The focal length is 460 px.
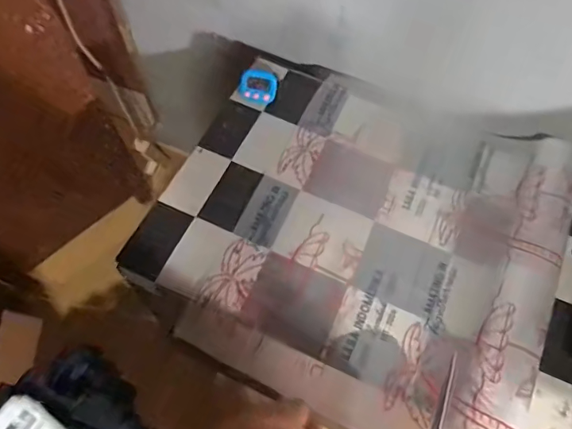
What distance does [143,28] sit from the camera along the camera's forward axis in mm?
1270

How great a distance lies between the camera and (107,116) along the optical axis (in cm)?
138.8

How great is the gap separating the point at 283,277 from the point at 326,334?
110mm

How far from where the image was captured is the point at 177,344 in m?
0.709

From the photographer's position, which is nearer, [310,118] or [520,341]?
[520,341]

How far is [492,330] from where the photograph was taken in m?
0.678

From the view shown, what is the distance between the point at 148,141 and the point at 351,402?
1.218 m

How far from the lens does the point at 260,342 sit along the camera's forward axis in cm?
69.7

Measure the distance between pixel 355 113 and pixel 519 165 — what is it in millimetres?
324

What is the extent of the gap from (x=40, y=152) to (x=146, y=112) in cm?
45.9

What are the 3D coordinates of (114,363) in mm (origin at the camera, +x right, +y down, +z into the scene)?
(-338, 292, 941)

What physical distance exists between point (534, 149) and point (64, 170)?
3.842ft

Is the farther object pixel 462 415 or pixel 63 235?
pixel 63 235

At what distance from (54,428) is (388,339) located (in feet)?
2.113

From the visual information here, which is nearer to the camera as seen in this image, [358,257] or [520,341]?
[520,341]

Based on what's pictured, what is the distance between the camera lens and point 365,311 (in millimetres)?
725

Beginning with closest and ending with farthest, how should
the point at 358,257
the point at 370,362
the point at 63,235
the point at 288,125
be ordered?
1. the point at 370,362
2. the point at 358,257
3. the point at 288,125
4. the point at 63,235

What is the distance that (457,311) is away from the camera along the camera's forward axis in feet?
2.345

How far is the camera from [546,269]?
2.324 feet

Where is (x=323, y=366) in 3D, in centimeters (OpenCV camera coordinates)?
(5.7, 22.4, 69.0)

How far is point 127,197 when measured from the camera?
1537 millimetres

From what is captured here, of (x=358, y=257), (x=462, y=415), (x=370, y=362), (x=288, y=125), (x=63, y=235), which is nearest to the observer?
(x=462, y=415)

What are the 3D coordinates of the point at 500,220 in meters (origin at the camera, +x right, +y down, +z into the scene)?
(0.373, 0.010, 0.777)
